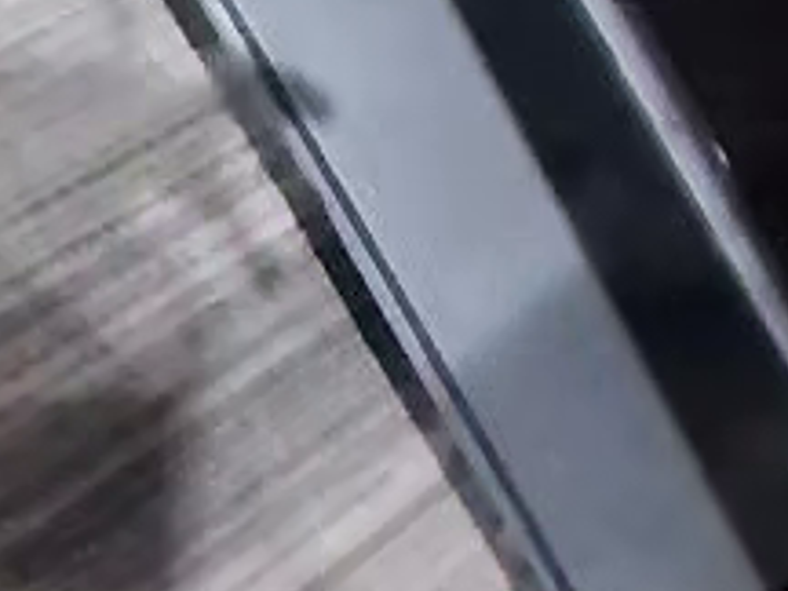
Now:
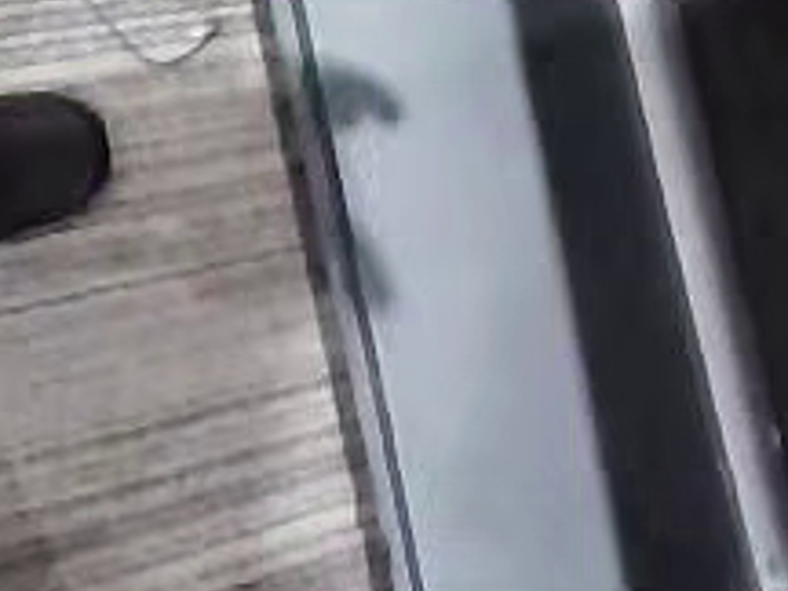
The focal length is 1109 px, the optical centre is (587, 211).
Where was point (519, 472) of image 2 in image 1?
[428, 95]
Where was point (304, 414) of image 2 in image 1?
[217, 138]
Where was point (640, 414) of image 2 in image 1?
[523, 18]
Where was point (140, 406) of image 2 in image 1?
[56, 168]
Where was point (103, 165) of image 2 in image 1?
out of view
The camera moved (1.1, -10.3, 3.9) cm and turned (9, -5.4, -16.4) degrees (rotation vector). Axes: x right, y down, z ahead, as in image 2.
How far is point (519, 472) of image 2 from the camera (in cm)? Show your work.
In image 1: (428, 95)
Lens distortion: small
Without the rotation = (428, 95) rotated by (-9, 5.4, 16.4) degrees = (547, 243)
Disparity in y = 243 - 472 = -229 px
Pixels from centre = 243 - 211 = 32 px
Depth = (focal length · move down - pixels from centre · move ahead) / disparity = (1109 · (-10.3) - 32 · 3.9) / (-229) = (-11422.7 - 124.8) / (-229) = -11547.5 / (-229) = 50.4 cm
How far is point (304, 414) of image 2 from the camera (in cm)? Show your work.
In image 1: (217, 138)
Lens distortion: small
Without the rotation = (217, 138) rotated by (-9, 5.4, 16.4) degrees = (340, 226)
Disparity in y = 226 - 414 = -188 px
Pixels from centre = 226 - 211 = 15 px
Depth = (focal length · move down - pixels from centre · move ahead) / disparity = (1109 · (-10.3) - 15 · 3.9) / (-188) = (-11422.7 - 58.5) / (-188) = -11481.2 / (-188) = 61.1 cm
